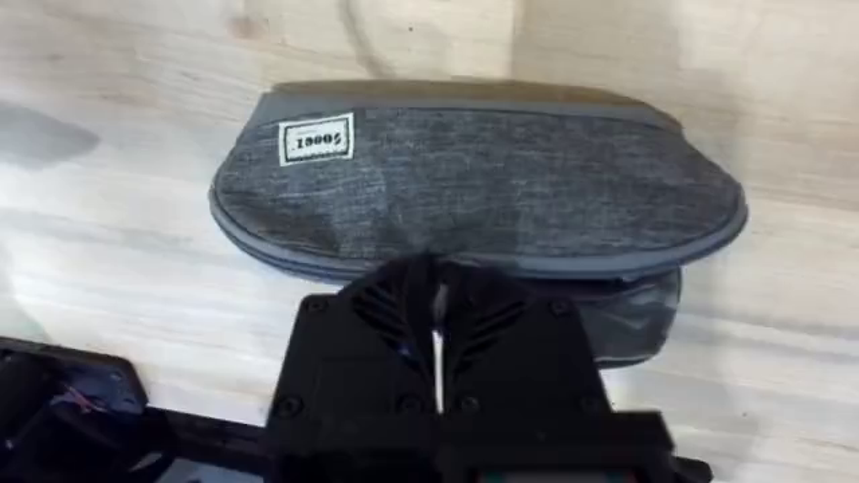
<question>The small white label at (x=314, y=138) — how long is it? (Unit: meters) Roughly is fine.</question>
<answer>0.04 meters.</answer>
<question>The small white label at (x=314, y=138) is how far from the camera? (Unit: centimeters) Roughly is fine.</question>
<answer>22 centimeters.</answer>
